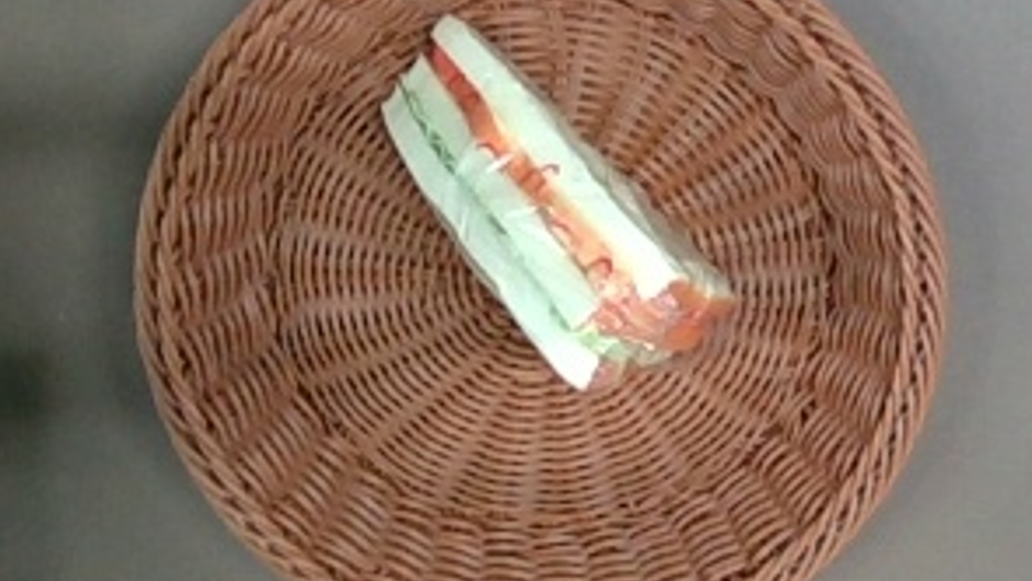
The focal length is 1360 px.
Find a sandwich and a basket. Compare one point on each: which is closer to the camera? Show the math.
Sandwich: pixel (550, 201), depth ≈ 43.3 cm
Basket: pixel (302, 393), depth ≈ 53.7 cm
Depths: 43.3 < 53.7
Closer to the camera: sandwich
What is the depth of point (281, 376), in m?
0.530
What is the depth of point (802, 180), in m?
0.526
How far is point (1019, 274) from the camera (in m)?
0.552
